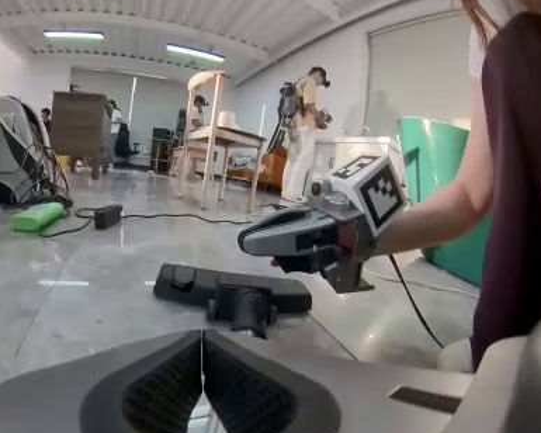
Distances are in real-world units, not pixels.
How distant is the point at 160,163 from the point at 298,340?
15.508ft

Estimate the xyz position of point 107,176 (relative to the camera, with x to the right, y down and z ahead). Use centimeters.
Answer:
(-164.8, -45.3, 175.0)

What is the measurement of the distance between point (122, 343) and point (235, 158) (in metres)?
4.388

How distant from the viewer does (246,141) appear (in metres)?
1.083

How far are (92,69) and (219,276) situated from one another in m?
6.190

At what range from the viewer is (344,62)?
113.20 inches

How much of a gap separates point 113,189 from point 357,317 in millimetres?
1402

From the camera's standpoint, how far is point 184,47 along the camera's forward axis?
329.0cm

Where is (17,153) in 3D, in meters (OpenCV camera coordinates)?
(-0.822, -0.242, 0.375)

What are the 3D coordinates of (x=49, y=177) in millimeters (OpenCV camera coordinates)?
(-816, -169, 519)

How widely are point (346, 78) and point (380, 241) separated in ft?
11.299

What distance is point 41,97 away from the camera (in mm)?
2682

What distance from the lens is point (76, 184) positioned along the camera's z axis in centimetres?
100.3

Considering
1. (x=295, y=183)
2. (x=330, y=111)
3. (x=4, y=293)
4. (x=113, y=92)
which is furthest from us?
(x=113, y=92)

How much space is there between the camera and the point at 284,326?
303mm

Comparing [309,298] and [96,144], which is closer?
[309,298]

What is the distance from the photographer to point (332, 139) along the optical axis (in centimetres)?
249.1

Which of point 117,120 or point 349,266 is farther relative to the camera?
point 117,120

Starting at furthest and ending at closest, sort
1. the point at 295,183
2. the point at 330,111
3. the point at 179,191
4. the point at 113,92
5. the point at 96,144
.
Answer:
the point at 113,92 > the point at 330,111 > the point at 295,183 > the point at 96,144 > the point at 179,191

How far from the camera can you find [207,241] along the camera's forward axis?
0.574 meters

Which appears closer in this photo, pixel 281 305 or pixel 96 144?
pixel 281 305

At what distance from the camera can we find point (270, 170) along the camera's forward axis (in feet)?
10.261

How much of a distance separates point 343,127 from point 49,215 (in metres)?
3.283
